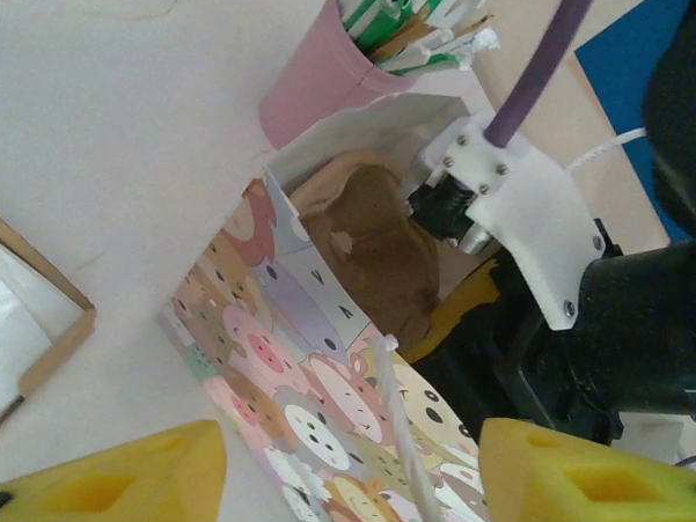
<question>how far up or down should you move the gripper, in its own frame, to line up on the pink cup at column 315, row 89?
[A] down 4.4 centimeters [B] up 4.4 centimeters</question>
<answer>B</answer>
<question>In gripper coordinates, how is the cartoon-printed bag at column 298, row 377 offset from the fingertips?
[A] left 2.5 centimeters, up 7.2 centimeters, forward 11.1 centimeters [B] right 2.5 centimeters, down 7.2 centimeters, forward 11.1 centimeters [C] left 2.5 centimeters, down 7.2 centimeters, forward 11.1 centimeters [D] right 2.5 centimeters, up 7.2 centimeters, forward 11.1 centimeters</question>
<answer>C</answer>
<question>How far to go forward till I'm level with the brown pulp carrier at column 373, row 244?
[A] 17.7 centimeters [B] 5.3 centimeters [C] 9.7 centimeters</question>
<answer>A</answer>
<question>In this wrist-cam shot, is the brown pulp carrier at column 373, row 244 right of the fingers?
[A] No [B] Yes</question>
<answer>B</answer>
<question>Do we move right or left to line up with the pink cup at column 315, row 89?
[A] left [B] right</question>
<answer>A</answer>
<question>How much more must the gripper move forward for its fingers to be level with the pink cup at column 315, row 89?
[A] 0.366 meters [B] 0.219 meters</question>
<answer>A</answer>
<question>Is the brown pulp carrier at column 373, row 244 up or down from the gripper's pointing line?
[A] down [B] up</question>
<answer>A</answer>
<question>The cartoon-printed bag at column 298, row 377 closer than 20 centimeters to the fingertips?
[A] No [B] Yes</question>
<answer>B</answer>
